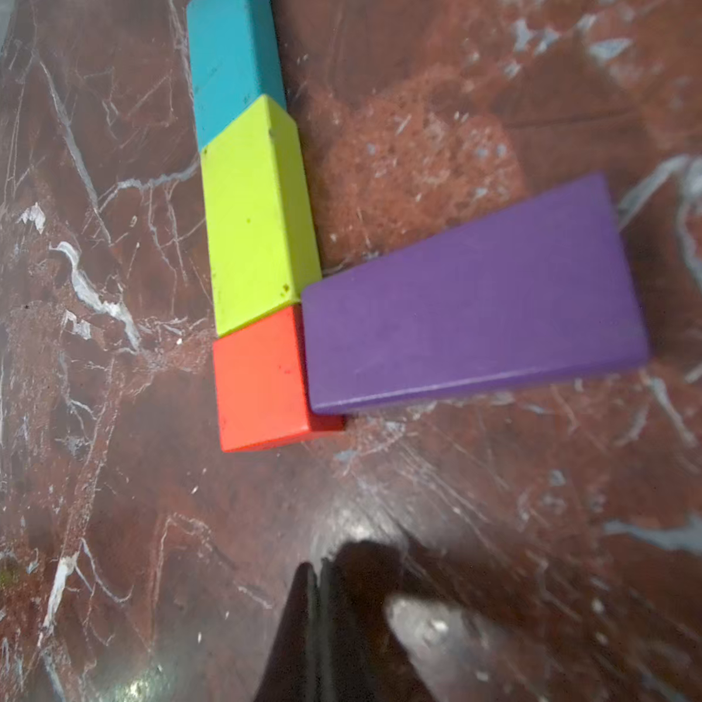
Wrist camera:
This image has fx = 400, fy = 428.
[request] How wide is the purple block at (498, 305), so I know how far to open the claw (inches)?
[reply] ~1.1 inches
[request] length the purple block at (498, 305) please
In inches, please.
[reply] ~2.3 inches
